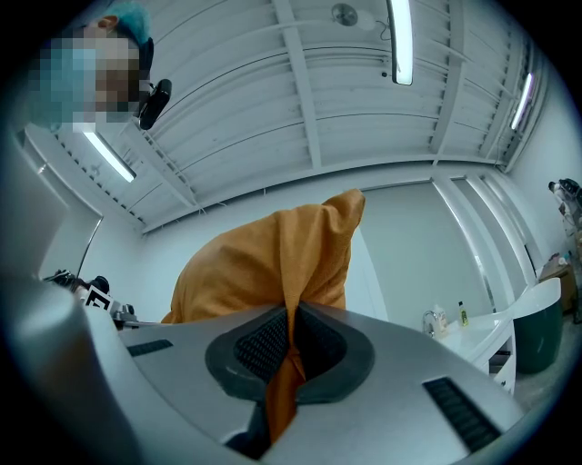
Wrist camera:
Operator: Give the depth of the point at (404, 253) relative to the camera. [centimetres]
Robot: Somewhere near 113.1 centimetres.
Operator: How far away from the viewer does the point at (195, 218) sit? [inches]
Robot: Around 76.8 inches.
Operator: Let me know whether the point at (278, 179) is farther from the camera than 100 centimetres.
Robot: Yes
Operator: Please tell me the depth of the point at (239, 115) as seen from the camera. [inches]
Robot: Close to 44.2 inches.
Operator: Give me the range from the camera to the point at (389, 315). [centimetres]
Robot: I'd say 89.1 centimetres.
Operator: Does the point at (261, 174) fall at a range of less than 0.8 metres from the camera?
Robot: No
